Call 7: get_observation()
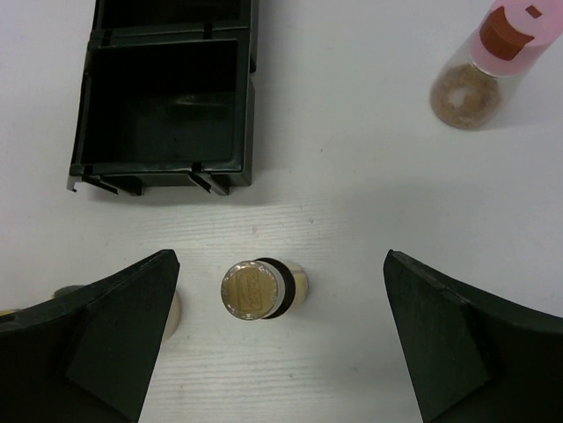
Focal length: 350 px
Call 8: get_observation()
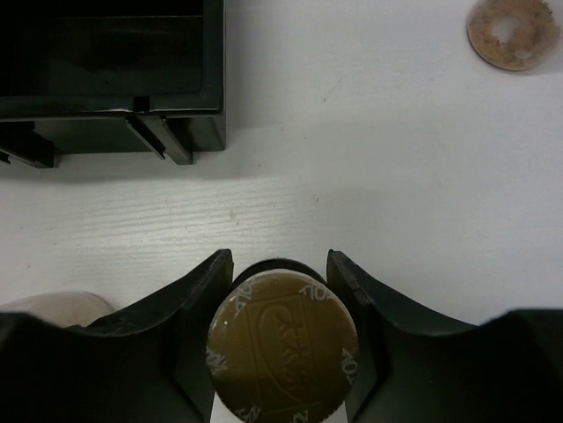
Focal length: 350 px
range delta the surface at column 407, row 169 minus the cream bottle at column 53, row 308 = 4.2 centimeters
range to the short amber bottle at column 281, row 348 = 7.1 centimeters
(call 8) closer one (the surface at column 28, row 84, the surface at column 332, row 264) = the surface at column 332, row 264
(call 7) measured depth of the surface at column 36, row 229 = 34.7 centimeters
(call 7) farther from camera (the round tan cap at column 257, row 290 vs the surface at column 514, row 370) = the round tan cap at column 257, row 290
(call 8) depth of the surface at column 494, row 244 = 21.5 centimeters
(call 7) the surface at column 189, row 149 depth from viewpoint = 34.2 centimeters
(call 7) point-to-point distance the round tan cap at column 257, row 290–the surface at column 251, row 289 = 0.3 centimeters
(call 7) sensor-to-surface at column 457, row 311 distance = 8.6 centimeters
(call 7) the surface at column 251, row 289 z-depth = 16.1 centimeters
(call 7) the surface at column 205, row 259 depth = 32.0 centimeters
